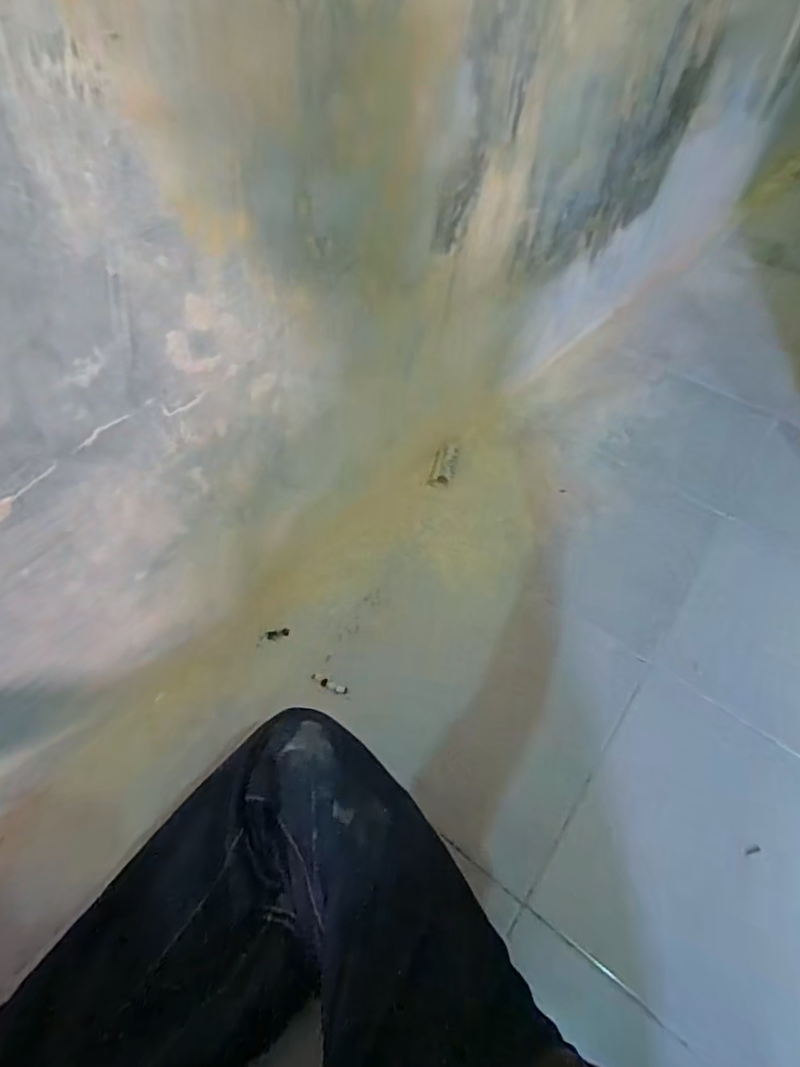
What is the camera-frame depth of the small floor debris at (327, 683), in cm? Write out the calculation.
Opposite edges: (310, 676), (347, 693)
Actual size parallel to the image plane ≈ 5.9 cm
Apparent size = sqrt((347 - 310)^2 + (693 - 676)^2) = 41 px
Focal length ≈ 540 px
Depth = focal length * actual size / apparent size = 540 * 5.9 / 41 = 77.7 cm
